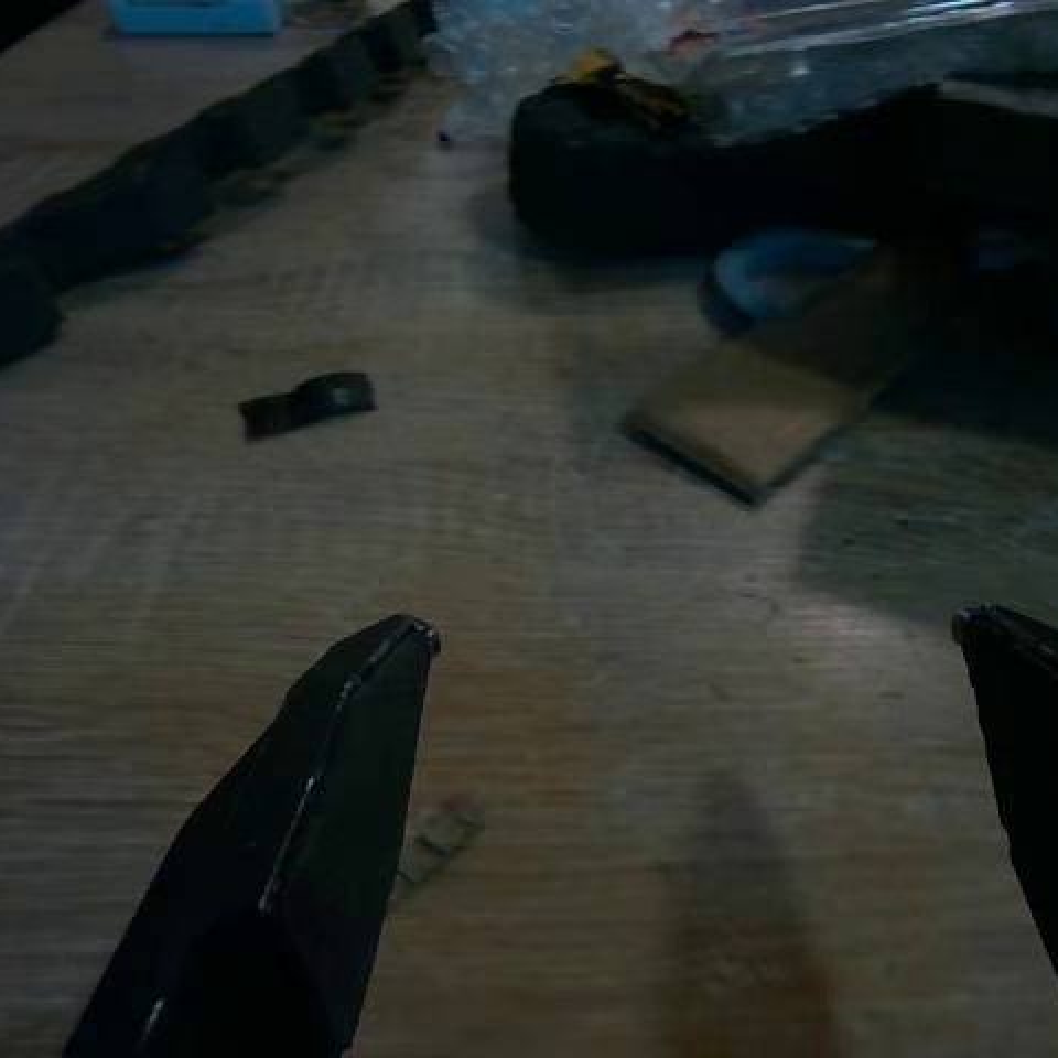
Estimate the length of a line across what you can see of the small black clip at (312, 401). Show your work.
Actual span ≈ 2.9 cm
Opposite edges: (243, 420), (371, 386)
Span in pixels = √((371 - 243)² + (420 - 386)²) = 132 px
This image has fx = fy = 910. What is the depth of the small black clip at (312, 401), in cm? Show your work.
Distance from the camera = focal length · actual span / span in pixels = 910 · 2.9 / 132 = 20.0 cm
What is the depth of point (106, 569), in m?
0.165
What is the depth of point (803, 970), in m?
0.115
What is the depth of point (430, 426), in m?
0.199
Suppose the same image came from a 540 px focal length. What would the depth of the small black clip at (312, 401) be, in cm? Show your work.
Distance from the camera = focal length · actual span / span in pixels = 540 · 2.9 / 132 = 11.9 cm
